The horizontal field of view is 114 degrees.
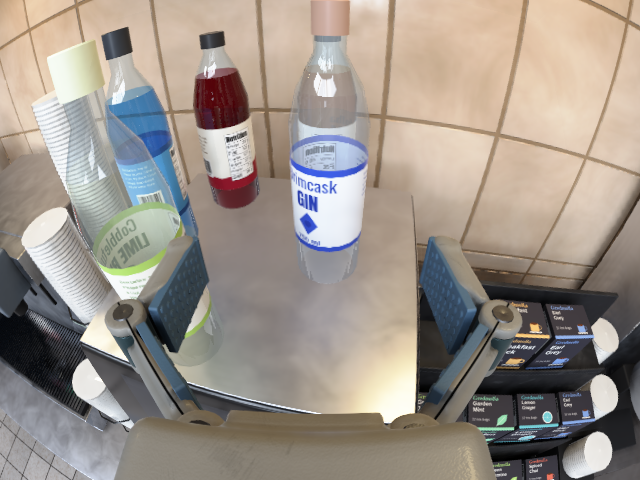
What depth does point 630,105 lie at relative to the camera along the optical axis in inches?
15.60

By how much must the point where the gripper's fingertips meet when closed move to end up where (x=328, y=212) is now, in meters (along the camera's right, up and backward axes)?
(0.011, 0.034, -0.170)

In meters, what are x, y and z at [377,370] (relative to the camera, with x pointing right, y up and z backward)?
(0.058, -0.132, -0.303)

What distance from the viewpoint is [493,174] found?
0.60m

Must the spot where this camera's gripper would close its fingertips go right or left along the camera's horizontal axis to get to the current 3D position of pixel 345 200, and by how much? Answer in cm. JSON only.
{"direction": "right", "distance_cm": 2.7}

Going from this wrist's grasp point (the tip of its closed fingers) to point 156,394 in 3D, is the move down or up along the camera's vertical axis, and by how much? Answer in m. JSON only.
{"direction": "down", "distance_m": 0.035}

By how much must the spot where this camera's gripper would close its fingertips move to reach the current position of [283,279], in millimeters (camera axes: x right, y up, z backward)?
(-42, -41, -257)

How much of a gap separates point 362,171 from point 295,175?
0.206 feet

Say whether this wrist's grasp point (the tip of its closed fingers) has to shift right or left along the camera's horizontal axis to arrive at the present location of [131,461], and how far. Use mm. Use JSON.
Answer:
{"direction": "left", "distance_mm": 31}

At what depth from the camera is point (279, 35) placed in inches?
19.30

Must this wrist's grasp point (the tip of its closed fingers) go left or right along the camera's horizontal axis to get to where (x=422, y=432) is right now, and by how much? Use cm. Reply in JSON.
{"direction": "right", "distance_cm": 2.2}

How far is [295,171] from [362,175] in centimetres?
6.3

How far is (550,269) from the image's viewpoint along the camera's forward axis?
0.74 meters

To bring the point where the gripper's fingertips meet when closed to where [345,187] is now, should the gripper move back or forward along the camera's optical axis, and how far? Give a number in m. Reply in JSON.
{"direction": "forward", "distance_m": 0.154}

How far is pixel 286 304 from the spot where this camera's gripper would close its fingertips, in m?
0.24

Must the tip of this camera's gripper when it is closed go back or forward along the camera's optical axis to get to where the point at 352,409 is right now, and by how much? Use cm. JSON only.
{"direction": "forward", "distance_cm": 13.8}

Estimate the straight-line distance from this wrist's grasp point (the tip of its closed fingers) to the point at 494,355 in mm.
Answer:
82

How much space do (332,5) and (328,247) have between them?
9.16 inches

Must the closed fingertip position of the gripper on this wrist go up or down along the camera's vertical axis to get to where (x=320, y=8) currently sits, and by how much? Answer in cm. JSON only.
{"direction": "up", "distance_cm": 18.4}

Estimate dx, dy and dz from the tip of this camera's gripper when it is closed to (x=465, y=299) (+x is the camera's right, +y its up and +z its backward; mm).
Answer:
(51, -12, 40)
